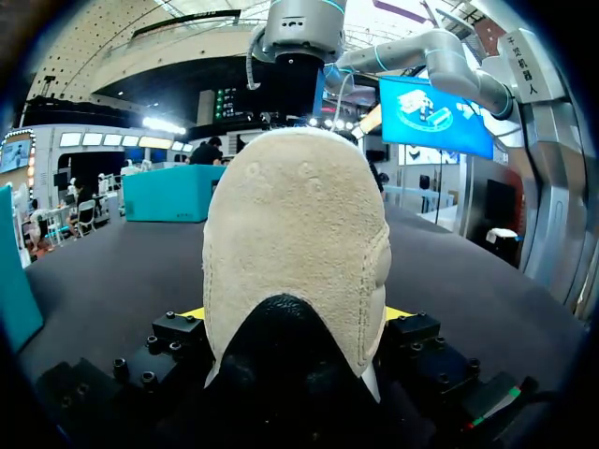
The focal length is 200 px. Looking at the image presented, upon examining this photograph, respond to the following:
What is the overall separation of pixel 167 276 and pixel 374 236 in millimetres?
229

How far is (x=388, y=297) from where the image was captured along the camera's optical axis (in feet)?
0.562

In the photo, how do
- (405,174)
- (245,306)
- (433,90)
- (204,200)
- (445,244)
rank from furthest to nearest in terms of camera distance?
(405,174) → (433,90) → (204,200) → (445,244) → (245,306)

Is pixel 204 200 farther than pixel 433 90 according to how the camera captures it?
No

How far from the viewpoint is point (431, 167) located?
308.7 centimetres

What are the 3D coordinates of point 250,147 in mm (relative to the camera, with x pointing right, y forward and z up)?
(-17, 65, 29)

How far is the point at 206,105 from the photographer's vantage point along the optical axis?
4901 mm

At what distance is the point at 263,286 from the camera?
0.185 feet

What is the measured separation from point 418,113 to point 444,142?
0.313 m

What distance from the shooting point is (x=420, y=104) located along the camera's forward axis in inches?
45.38

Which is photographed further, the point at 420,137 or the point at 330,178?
the point at 420,137

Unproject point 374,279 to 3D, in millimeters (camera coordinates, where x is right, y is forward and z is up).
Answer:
(25, 61, -17)

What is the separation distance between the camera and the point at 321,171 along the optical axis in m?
0.062

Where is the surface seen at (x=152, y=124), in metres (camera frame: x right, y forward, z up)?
(-4.457, 4.208, 3.199)

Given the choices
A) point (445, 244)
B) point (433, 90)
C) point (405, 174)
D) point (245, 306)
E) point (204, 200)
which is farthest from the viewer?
point (405, 174)

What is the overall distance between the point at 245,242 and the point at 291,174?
2.6cm

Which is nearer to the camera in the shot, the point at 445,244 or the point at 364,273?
the point at 364,273

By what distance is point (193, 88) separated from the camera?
4.355 m

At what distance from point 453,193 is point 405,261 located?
309.6cm

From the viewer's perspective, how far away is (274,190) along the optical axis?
61mm

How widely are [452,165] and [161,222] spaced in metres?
3.731

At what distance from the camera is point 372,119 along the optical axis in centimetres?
496.0

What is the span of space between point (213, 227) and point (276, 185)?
0.026 meters
